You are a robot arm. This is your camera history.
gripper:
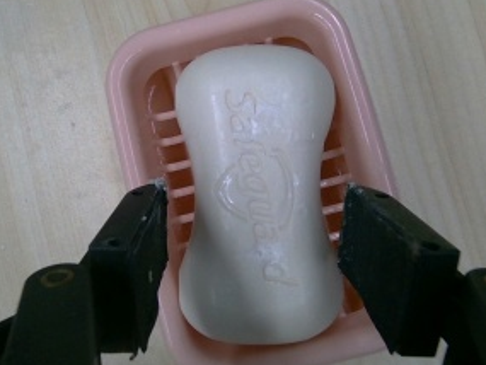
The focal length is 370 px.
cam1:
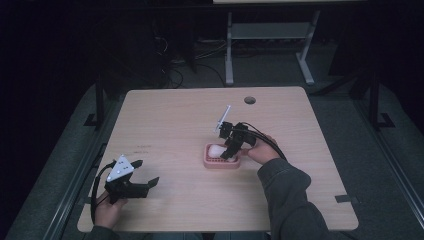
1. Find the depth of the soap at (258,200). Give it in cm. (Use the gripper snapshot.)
~10.5 centimeters.
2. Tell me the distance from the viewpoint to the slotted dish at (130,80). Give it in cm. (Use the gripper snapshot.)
~11.9 centimeters.
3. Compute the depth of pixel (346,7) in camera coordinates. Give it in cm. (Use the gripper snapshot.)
~15.6 centimeters.
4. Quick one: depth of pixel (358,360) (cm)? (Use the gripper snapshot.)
~14.9 centimeters.
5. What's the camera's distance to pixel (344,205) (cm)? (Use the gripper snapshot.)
~10.5 centimeters.
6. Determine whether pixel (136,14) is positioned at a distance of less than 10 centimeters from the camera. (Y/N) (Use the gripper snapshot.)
N.
